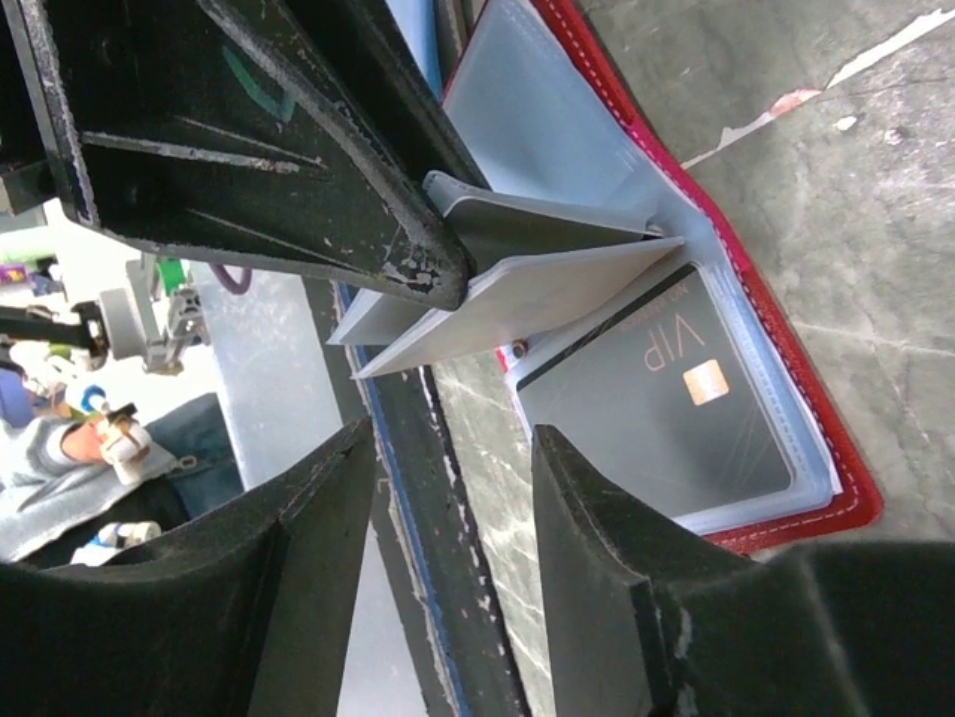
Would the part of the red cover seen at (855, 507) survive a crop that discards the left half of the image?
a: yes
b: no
a

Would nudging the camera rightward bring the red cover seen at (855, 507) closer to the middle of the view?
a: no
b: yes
b

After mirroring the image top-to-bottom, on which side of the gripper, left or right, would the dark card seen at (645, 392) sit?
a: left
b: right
b

